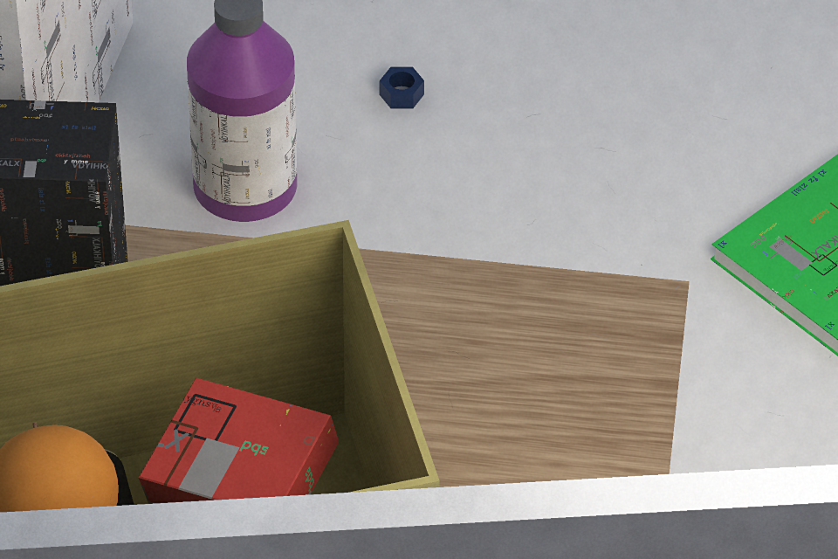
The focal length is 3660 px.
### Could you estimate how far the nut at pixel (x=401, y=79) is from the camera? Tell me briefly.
Maybe 8.0 ft.

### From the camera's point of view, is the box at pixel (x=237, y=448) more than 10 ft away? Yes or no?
no

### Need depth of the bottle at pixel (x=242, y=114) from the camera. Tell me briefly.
Close to 7.5 ft.

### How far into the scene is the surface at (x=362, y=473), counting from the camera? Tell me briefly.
Close to 7.2 ft.

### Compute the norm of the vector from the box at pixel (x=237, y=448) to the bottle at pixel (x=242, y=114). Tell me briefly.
Around 0.9 ft, point to point.

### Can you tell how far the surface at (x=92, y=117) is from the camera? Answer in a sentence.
I'd estimate 7.1 ft.

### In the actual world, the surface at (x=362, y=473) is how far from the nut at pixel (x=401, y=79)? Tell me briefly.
Close to 1.1 ft.

